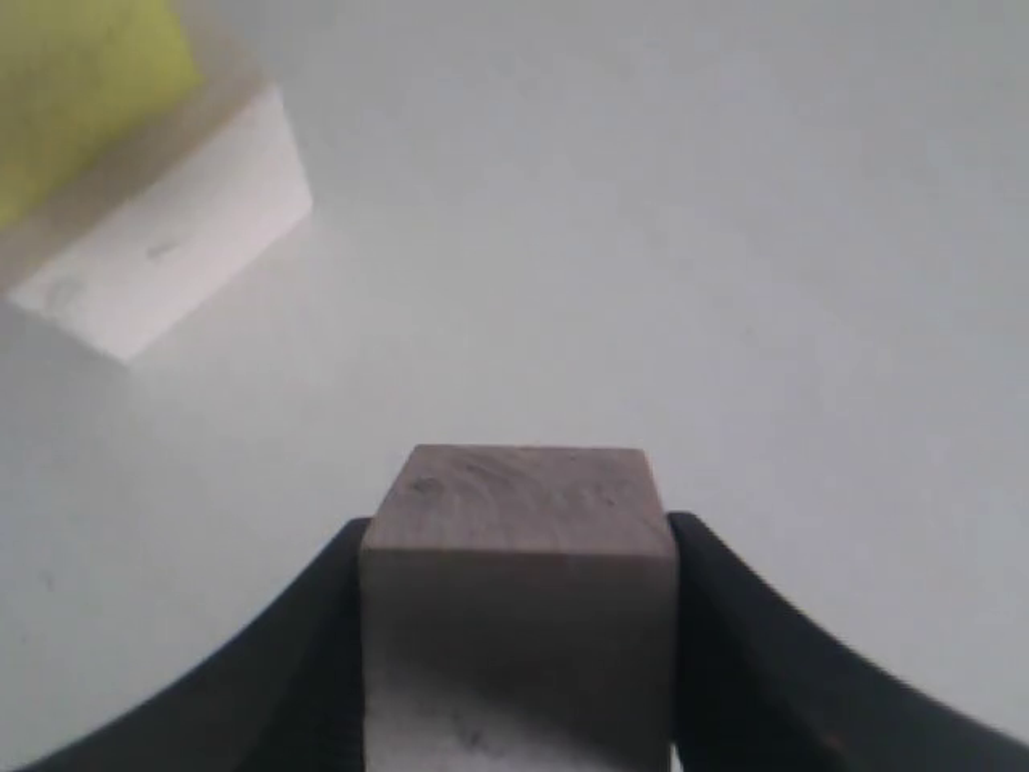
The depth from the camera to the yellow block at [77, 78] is 16.3 centimeters.
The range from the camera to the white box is 20.7 centimeters.
